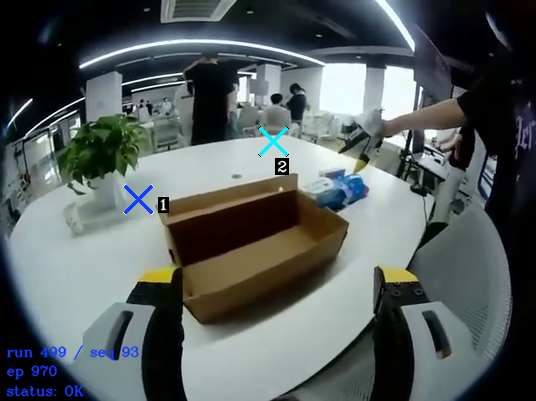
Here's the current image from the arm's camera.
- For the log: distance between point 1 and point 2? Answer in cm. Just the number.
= 91.8
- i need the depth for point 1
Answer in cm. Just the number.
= 47.0
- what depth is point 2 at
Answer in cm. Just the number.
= 117.7
